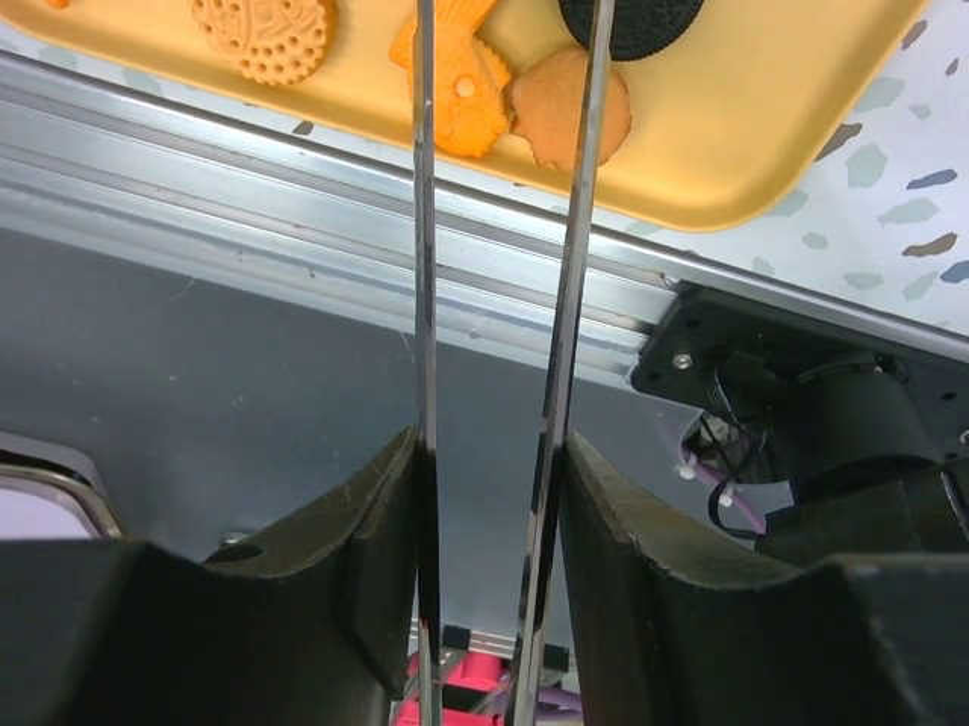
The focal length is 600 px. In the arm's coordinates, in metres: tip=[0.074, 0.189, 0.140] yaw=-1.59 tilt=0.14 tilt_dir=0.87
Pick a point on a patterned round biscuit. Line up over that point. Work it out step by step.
Patterned round biscuit: at (274, 38)
Spot straight below the gripper: (531, 183)
Error right in the image ≈ -0.088 m
Error up in the image ≈ 0.057 m
Image right, in the arm's axes = (cos(yaw), sin(yaw)) = (cos(-1.59), sin(-1.59)) = (-0.019, -1.000)
Image up, in the arm's axes = (-sin(yaw), cos(yaw)) = (1.000, -0.019)
Move = error right × image right + error up × image up = -0.088 × (-0.019, -1.000) + 0.057 × (1.000, -0.019) = (0.059, 0.087) m
New position = tip + move = (0.074, 0.189) + (0.059, 0.087) = (0.133, 0.276) m
Length of the move = √(0.059² + 0.087²) = 0.105 m
Lined up to begin with (within 0.02 m)? 0.105 ≥ 0.02, so no
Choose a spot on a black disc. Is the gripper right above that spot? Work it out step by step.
Black disc: at (647, 26)
Spot straight below the gripper: (531, 183)
Error right in the image ≈ 0.035 m
Error up in the image ≈ 0.064 m
Image right, in the arm's axes = (cos(yaw), sin(yaw)) = (cos(-1.59), sin(-1.59)) = (-0.019, -1.000)
Image up, in the arm's axes = (-sin(yaw), cos(yaw)) = (1.000, -0.019)
Move = error right × image right + error up × image up = 0.035 × (-0.019, -1.000) + 0.064 × (1.000, -0.019) = (0.063, -0.036) m
New position = tip + move = (0.074, 0.189) + (0.063, -0.036) = (0.137, 0.153) m
Length of the move = √(0.063² + (-0.036)²) = 0.073 m
Lined up (within 0.02 m)? 0.073 ≥ 0.02, so no
